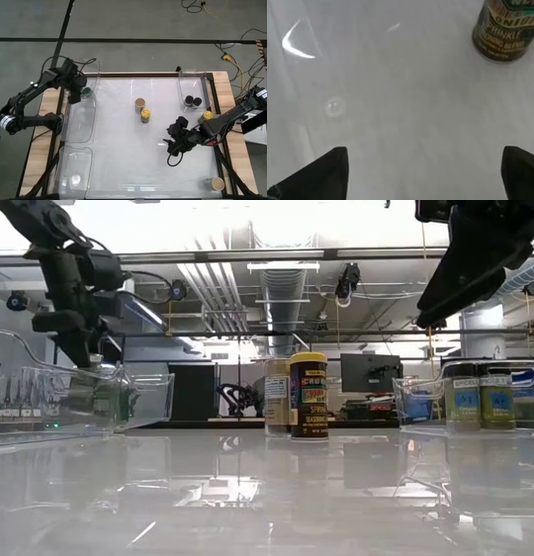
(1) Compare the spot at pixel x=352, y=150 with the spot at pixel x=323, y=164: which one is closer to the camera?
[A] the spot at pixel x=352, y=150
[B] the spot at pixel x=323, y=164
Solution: [B] the spot at pixel x=323, y=164
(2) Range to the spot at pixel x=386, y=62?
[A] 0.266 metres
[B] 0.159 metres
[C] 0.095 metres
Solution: [A] 0.266 metres
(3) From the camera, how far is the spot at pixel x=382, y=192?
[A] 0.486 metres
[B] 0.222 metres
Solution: [B] 0.222 metres
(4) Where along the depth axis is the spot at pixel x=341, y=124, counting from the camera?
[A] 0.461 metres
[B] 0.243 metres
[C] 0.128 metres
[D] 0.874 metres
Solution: [B] 0.243 metres
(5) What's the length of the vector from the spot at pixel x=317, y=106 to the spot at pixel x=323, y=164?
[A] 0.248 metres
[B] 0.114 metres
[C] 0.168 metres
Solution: [C] 0.168 metres
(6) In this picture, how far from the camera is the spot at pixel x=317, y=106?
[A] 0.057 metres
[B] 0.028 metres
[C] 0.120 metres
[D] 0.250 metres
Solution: [D] 0.250 metres
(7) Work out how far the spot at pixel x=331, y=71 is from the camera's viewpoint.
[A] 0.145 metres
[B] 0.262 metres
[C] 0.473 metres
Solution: [B] 0.262 metres
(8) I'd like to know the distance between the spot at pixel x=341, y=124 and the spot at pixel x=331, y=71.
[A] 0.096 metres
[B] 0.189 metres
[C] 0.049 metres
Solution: [C] 0.049 metres
